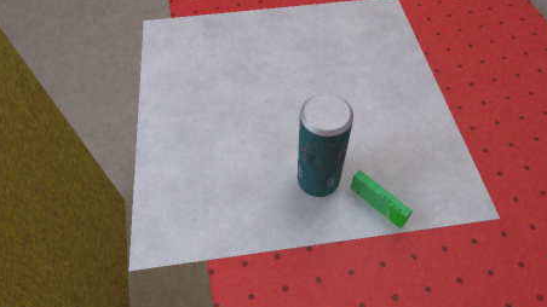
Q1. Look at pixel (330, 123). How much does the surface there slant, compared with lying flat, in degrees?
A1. roughly 2 deg

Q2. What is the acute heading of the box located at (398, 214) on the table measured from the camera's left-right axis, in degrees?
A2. roughly 46 deg

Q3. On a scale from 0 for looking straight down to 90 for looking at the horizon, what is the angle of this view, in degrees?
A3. roughly 34 deg

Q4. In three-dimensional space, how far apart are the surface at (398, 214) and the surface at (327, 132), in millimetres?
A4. roughly 142 millimetres

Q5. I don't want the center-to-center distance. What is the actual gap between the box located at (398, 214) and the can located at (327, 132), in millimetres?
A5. roughly 14 millimetres

